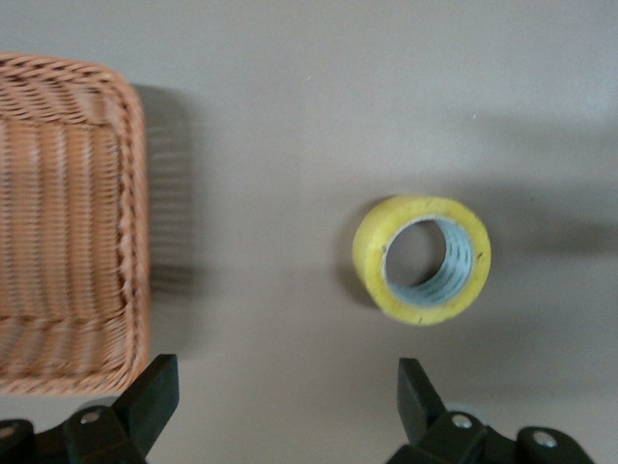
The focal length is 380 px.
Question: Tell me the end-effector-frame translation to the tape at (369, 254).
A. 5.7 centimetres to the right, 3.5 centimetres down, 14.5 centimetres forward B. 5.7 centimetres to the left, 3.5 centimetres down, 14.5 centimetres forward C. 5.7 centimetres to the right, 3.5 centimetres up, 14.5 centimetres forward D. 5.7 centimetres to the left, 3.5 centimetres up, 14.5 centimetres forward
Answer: C

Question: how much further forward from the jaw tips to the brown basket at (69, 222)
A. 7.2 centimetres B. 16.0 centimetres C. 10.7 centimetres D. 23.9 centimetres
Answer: B

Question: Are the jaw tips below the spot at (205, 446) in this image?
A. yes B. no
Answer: B

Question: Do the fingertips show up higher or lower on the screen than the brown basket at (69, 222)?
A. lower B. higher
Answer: A

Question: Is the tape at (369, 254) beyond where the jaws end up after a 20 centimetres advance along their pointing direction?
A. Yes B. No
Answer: B

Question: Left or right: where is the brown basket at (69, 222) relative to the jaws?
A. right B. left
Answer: B

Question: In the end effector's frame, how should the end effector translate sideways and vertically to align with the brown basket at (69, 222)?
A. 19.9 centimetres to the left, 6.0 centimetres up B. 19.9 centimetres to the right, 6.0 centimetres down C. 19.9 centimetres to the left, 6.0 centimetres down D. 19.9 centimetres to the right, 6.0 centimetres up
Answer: A

